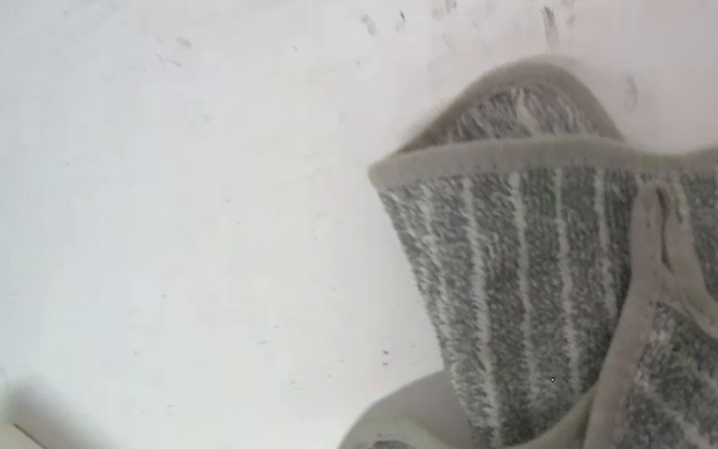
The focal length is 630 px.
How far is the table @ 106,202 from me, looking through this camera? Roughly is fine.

around 26 cm

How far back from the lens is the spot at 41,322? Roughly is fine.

around 27 cm

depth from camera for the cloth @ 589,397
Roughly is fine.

around 14 cm

